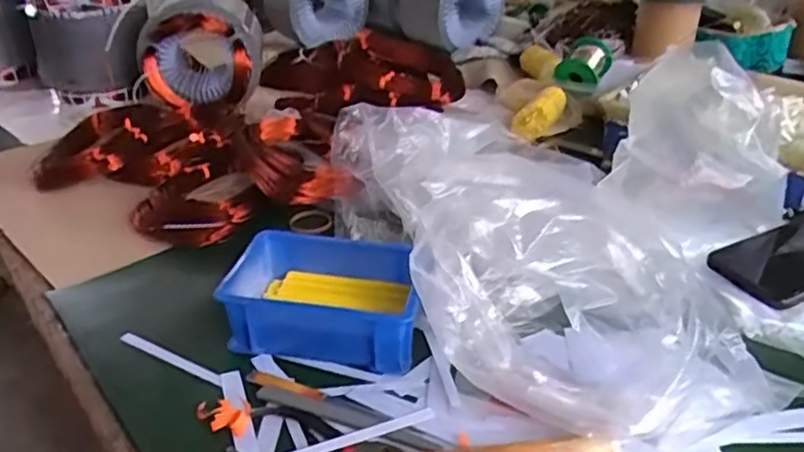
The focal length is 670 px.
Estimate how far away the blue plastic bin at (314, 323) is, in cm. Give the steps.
Opposite edges: (215, 289), (418, 313)
Physical size ≈ 15.9 cm
Size in pixels = √((418 - 215)² + (313 - 289)²) = 204 px
Distance from the camera = focal length · physical size / size in pixels = 670 · 15.9 / 204 = 52.2 cm
